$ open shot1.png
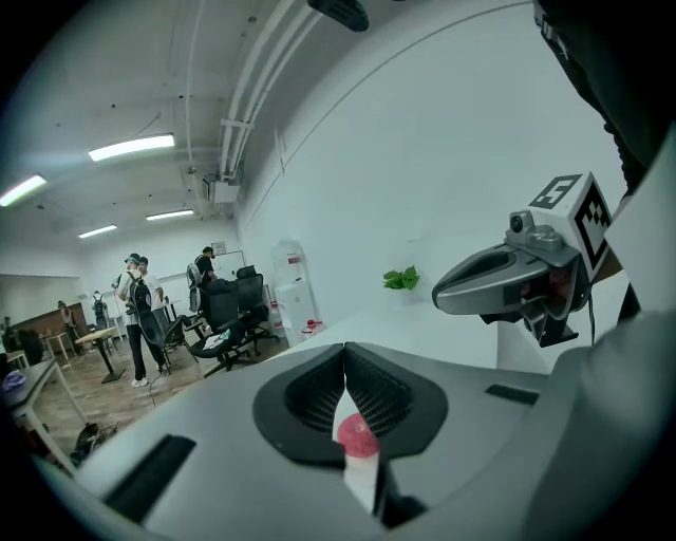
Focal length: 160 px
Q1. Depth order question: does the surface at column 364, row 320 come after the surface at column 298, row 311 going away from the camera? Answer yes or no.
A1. no

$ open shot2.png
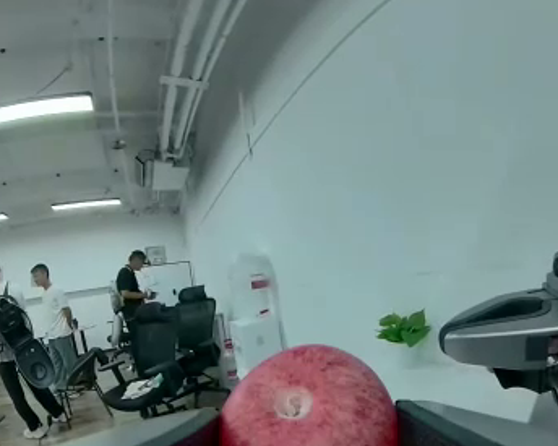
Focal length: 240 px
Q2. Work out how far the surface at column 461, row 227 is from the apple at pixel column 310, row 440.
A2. My estimate is 30.8 inches.

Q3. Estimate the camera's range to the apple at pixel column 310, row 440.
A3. Around 2.1 inches.

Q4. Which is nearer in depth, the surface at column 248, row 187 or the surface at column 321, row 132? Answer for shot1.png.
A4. It's the surface at column 321, row 132.

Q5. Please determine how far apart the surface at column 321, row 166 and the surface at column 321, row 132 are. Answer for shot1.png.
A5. About 12.0 inches.

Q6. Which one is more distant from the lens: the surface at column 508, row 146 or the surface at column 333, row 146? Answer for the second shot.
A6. The surface at column 333, row 146 is further away.

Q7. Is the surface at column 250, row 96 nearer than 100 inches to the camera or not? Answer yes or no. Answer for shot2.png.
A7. yes

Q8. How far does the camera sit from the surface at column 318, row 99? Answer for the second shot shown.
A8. It's about 50.4 inches away.

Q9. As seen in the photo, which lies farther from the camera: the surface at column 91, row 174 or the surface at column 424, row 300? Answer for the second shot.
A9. The surface at column 91, row 174, I'd say.

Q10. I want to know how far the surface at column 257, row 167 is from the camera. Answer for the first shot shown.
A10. 91.6 inches or so.

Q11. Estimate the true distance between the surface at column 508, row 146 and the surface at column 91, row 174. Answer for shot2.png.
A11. Roughly 198.8 inches.

